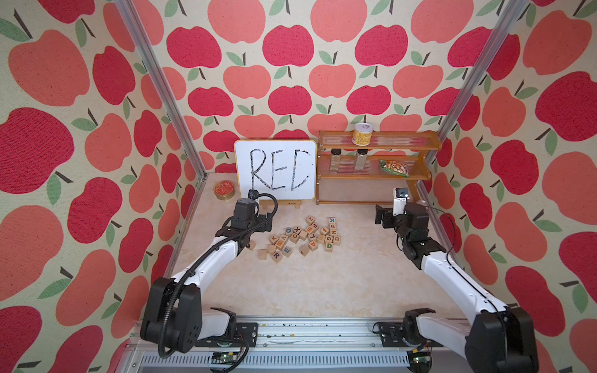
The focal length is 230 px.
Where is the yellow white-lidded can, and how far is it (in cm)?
(360, 138), 90.3 cm
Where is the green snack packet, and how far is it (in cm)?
(400, 168), 96.2 cm
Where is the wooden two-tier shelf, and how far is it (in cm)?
(391, 169), 97.2 cm
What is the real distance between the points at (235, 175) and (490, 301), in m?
0.904
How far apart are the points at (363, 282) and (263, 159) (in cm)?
63.8
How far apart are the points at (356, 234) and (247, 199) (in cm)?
52.8
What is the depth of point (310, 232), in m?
0.971
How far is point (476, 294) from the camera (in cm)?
46.0
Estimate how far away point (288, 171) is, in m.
0.996
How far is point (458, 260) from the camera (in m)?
0.971
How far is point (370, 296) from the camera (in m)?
0.834
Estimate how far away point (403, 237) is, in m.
0.671
